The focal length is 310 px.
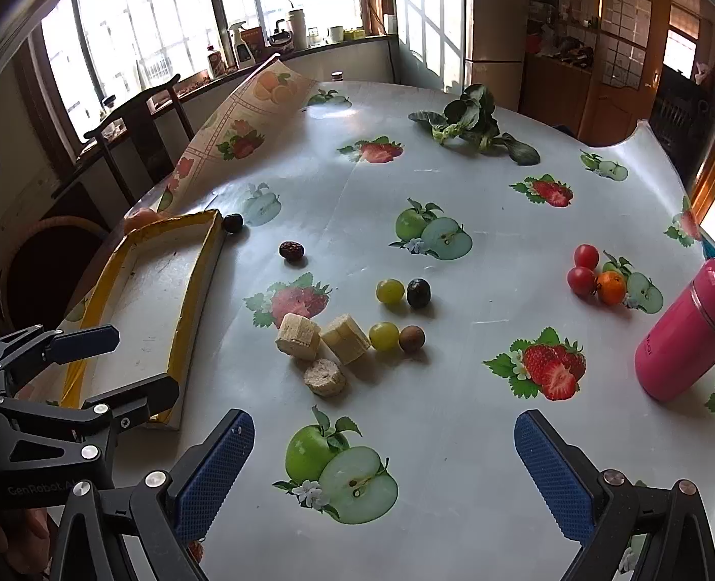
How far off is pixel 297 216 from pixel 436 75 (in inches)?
59.89

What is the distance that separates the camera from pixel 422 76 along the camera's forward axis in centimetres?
144.0

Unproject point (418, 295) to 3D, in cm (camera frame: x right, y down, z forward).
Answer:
(5.6, 0.4, 28.4)

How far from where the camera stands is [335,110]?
50.7cm

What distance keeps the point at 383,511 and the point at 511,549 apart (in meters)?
0.10

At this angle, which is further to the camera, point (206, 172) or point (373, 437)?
point (206, 172)

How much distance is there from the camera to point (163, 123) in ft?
3.31

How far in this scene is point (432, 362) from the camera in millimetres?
253

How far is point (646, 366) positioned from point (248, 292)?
41.2cm

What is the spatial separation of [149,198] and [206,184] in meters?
0.32

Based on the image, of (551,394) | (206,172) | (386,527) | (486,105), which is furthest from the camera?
(206,172)

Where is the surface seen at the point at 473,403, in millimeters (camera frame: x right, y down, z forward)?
(90, 87, 220)

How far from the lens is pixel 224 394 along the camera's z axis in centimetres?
26.2

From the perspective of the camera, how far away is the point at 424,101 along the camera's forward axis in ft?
1.59

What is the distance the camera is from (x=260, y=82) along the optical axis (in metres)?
0.49

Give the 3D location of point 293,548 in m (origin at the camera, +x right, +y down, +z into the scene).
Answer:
(-0.050, 0.180, 0.163)

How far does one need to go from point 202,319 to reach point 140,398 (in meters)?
0.23

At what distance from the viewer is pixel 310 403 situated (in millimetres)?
245

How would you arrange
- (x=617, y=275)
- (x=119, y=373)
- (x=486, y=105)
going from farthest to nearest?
(x=486, y=105) → (x=119, y=373) → (x=617, y=275)

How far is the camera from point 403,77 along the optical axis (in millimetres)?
1550

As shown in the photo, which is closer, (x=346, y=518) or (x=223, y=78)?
(x=346, y=518)

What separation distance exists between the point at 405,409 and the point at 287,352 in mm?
113

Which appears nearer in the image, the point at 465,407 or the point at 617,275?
the point at 465,407
